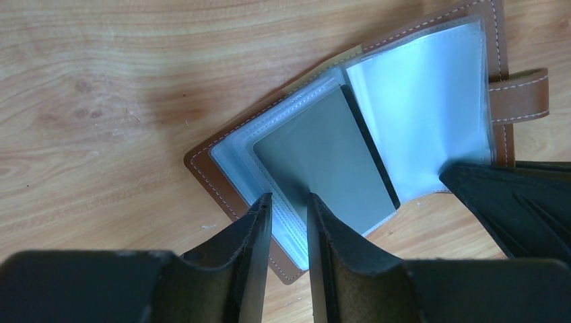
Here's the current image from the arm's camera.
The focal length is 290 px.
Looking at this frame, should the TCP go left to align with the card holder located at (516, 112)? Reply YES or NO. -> NO.
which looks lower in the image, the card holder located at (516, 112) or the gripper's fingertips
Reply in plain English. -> The gripper's fingertips are lower in the image.
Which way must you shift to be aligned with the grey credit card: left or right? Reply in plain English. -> I'm going with right.
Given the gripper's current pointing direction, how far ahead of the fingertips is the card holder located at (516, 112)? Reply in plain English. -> 2.1 centimeters more.
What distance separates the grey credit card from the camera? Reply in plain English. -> It's about 15.3 centimeters away.
